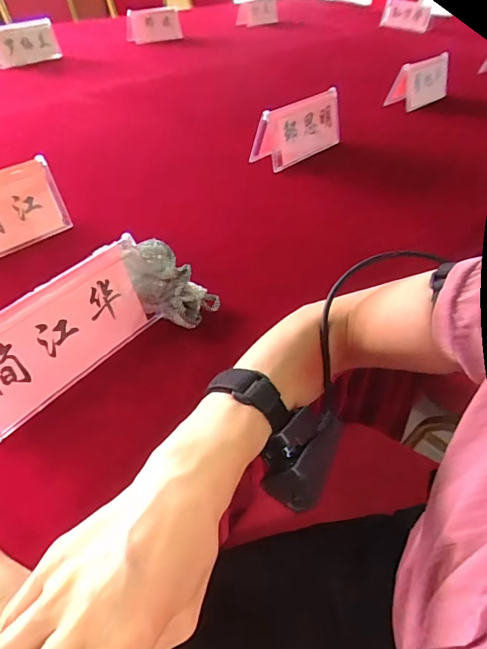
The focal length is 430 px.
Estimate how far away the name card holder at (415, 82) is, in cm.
116.1
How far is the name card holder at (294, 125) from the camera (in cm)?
85.7
